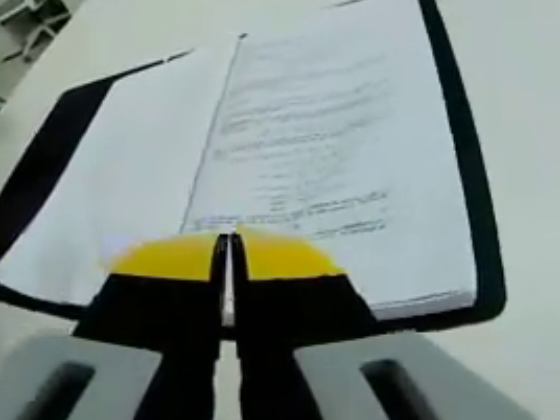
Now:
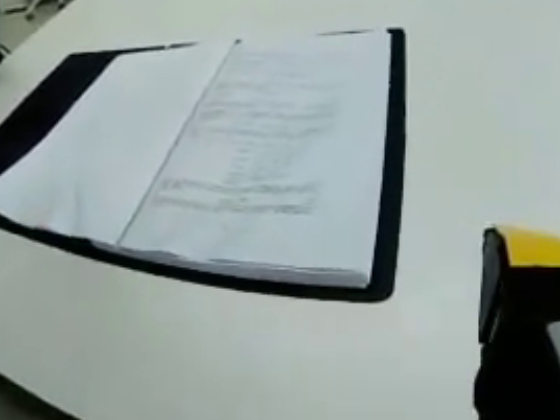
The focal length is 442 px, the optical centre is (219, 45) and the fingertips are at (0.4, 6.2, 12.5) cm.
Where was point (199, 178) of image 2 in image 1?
[237, 211]
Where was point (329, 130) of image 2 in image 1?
[375, 118]
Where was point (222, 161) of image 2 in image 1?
[259, 184]
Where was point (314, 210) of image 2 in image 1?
[387, 221]
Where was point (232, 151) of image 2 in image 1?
[268, 168]
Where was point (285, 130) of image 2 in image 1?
[323, 129]
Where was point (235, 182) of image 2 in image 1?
[280, 208]
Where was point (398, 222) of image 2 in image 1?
[490, 211]
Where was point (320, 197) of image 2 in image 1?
[391, 203]
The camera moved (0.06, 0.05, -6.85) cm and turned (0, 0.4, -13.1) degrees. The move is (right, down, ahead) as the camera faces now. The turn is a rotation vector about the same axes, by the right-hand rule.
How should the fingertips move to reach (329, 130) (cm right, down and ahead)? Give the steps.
In image 1: (375, 118)
Lens distortion: too large to triangulate
Depth ≈ 35.3 cm
Right of the camera ≈ 9.0 cm
Down from the camera ≈ 7.1 cm
Offset = (right, down, depth) - fingertips = (9.0, 7.1, 35.3) - (0.4, 6.2, 12.5) = (8.6, 0.9, 22.8) cm
Between the fingers? no
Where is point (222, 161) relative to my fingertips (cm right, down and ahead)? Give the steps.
In image 1: (259, 184)
Lens distortion: small
With the camera's turn undone = (259, 184) rotated by (0, -0.4, 13.1) degrees = (223, 189)
Disparity in y = 189 - 161 = 28 px
Pixels from centre = 189 - 45 = 144 px
Depth = (focal length * move down - pixels from centre * move ahead) / disparity = (442 * 0.05 - 144 * (-6.85)) / 28 = (22.1 - (-986.4)) / 28 = 1008.5 / 28 = 36.0 cm
Right of the camera ≈ 0.2 cm
Down from the camera ≈ 9.8 cm
Offset = (right, down, depth) - fingertips = (0.2, 9.8, 36.0) - (0.4, 6.2, 12.5) = (-0.2, 3.6, 23.5) cm
Between the fingers? no
